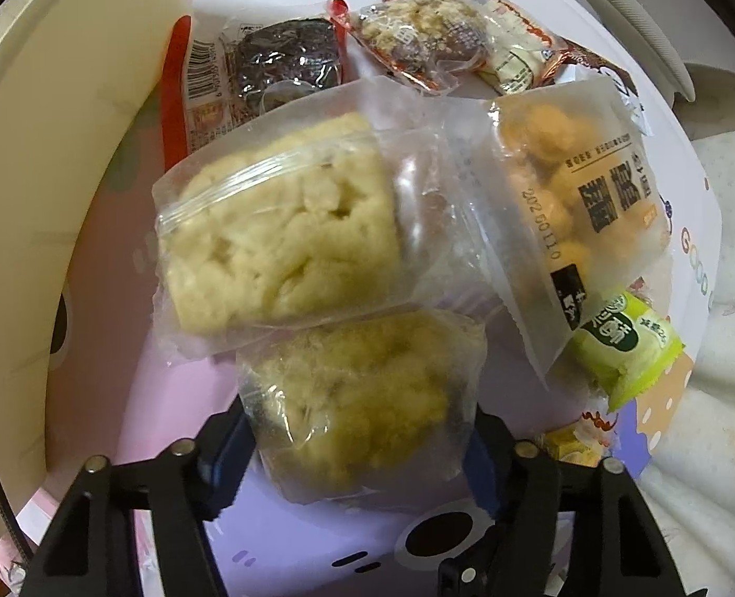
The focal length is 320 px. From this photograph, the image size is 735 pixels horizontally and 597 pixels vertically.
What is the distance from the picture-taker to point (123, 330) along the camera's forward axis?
3.08 inches

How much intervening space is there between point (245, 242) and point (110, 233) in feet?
0.178

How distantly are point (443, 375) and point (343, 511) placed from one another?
63 millimetres

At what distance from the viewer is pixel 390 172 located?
0.075 metres

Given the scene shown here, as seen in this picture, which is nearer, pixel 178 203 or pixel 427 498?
pixel 178 203

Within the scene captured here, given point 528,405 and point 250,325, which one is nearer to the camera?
point 250,325

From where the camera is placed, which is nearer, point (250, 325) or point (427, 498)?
point (250, 325)

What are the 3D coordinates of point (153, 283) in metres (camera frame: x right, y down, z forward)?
(-0.063, -0.005, 0.080)

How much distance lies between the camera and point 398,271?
0.077 metres

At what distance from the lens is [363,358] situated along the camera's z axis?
0.260 feet

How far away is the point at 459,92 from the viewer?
91 millimetres

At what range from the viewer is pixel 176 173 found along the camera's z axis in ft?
0.244

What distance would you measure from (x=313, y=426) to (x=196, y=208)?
0.212ft

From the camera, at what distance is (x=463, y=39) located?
3.32 inches

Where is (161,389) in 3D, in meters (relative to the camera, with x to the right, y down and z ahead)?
(-0.063, 0.028, 0.081)

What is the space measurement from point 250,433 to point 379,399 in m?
0.041

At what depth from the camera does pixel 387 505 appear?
0.097 metres

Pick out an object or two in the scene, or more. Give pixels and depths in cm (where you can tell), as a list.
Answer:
- cream storage bin [12, 209]
- dark cake pack [269, 62]
- crumbly yellow cake [364, 399]: 7.7 cm
- green packet [625, 347]
